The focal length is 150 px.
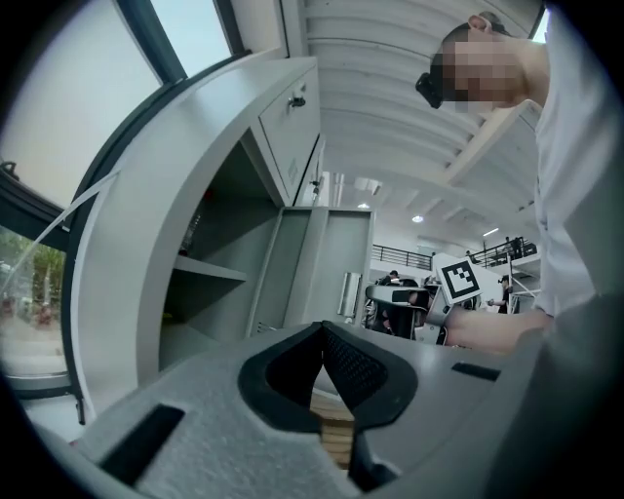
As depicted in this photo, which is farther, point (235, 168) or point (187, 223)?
point (235, 168)

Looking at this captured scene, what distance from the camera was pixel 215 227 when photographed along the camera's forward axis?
0.426 meters

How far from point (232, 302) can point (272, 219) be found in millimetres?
261

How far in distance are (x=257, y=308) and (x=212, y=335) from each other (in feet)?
0.606

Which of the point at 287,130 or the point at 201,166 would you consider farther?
the point at 287,130

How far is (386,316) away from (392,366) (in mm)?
249

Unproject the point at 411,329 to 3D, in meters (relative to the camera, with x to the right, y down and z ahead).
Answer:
(0.177, 0.148, 0.221)

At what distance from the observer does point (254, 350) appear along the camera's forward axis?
66 millimetres

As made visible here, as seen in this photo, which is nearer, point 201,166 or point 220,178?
point 201,166

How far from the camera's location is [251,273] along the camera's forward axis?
0.383 meters

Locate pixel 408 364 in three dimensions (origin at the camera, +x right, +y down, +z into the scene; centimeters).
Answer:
(4.1, 5.1, 4.9)

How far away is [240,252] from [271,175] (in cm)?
23.5

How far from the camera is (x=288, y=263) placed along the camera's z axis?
366mm

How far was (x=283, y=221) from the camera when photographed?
40.5cm

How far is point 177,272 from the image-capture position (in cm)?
38.8

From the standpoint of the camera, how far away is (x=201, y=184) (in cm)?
13.5

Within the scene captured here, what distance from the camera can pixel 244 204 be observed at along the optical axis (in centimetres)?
44.0

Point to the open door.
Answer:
(327, 258)
